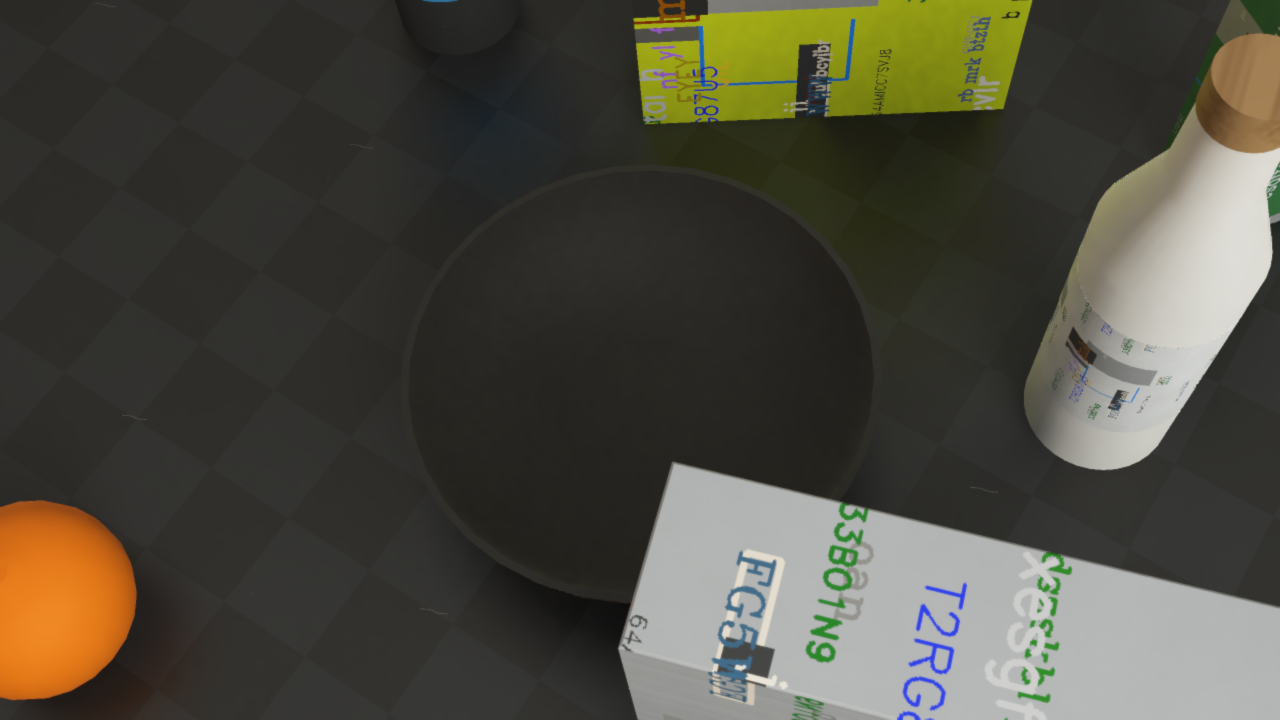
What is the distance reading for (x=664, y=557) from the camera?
41.4cm

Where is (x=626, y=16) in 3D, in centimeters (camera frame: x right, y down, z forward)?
(-0.7, -16.7, 74.8)

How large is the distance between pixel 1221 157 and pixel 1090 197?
23.7 centimetres

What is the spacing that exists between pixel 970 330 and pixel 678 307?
0.415ft

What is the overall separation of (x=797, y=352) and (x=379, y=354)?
18.3 cm

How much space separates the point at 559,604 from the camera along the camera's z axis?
24.52 inches

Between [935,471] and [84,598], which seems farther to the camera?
[935,471]

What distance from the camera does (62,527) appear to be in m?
0.58

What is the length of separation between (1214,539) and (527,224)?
0.31 meters

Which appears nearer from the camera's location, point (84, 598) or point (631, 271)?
point (84, 598)

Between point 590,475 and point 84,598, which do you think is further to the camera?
point 590,475

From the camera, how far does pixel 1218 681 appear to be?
1.282ft

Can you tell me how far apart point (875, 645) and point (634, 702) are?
9.2 centimetres

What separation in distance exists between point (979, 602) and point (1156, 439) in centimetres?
24.8

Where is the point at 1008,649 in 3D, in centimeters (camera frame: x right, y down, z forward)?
(9.5, 7.5, 39.7)

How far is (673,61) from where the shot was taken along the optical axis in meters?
0.68

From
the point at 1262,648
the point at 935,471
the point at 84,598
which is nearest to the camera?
the point at 1262,648

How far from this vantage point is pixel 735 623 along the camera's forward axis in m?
0.41

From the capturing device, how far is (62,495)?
65.6 cm

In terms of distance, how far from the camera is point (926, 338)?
0.66 metres

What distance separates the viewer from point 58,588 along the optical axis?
22.44 inches

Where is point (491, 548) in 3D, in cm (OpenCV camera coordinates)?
(-5.6, 7.1, 57.7)

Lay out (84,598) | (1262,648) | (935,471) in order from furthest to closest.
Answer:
1. (935,471)
2. (84,598)
3. (1262,648)
